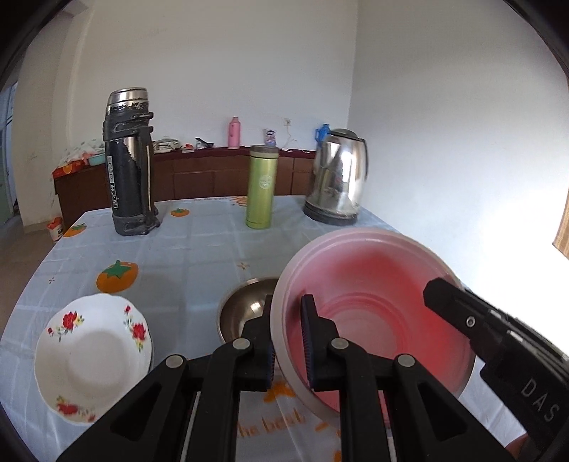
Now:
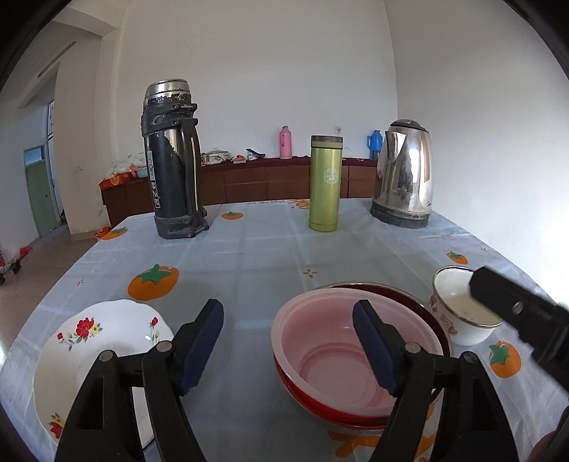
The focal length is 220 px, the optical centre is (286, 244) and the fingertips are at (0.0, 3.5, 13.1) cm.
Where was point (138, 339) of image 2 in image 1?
[116, 325]
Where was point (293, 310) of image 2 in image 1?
[229, 296]
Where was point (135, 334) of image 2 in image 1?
[113, 321]
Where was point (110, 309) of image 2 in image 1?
[90, 302]
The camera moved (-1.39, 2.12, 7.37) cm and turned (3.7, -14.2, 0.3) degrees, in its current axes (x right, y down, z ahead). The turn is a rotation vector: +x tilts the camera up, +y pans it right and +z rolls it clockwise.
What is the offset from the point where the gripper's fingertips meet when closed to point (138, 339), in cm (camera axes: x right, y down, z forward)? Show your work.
Same point in image 1: (116, 325)
Lens distortion: too large to triangulate
Estimated depth ≈ 16.3 cm
Right of the camera ≈ -14.5 cm
Down from the camera ≈ 9.2 cm
Offset = (right, down, depth) − fingertips = (-14.5, 9.2, 16.3) − (0.0, 3.5, 13.1) = (-14.5, 5.7, 3.2) cm
Between the fingers? no
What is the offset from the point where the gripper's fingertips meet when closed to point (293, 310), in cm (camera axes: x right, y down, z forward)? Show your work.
Same point in image 1: (229, 296)
Lens distortion: too large to triangulate
Estimated depth ≈ 14.9 cm
Right of the camera = (x − centre x) × depth / focal length = (293 − 286) × 14.9 / 220 = 0.5 cm
Down from the camera = (y − centre y) × depth / focal length = (310 − 244) × 14.9 / 220 = 4.5 cm
Offset = (right, down, depth) − fingertips = (0.5, 4.5, 14.9) − (0.0, 3.5, 13.1) = (0.5, 1.0, 1.8) cm
Between the fingers? maybe
